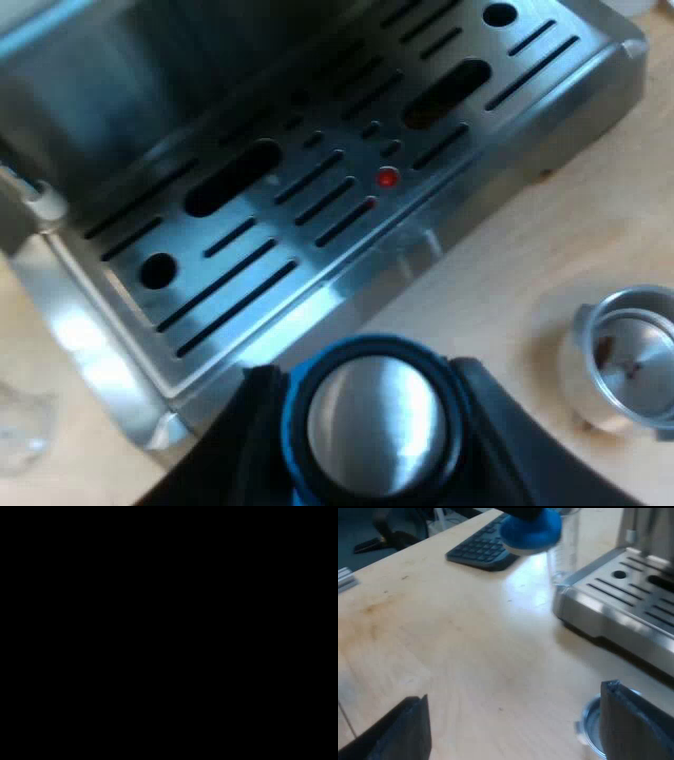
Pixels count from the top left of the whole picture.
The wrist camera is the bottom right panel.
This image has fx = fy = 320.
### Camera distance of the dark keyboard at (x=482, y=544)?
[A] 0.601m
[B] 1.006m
A

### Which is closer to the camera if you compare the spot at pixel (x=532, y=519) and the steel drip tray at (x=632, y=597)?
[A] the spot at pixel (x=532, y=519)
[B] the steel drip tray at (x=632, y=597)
A

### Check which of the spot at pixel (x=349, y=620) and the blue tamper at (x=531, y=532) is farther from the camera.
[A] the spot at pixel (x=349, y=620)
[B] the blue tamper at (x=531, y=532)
A

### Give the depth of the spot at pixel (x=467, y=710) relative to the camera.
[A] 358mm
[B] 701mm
A

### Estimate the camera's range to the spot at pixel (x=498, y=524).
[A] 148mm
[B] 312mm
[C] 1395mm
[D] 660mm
D

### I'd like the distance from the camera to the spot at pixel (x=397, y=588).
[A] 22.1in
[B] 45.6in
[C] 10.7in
A

